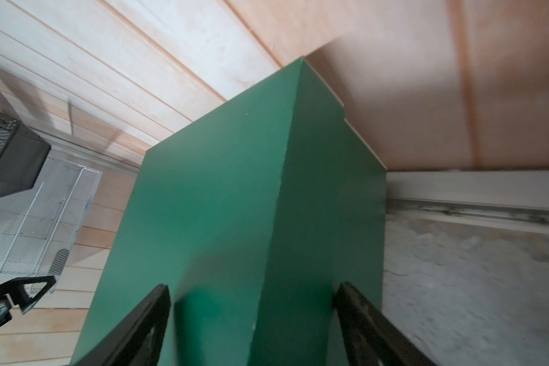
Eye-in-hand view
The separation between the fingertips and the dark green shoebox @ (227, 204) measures 42 millimeters.
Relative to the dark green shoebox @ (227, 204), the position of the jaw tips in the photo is lower.
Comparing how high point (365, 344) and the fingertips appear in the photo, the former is lower.
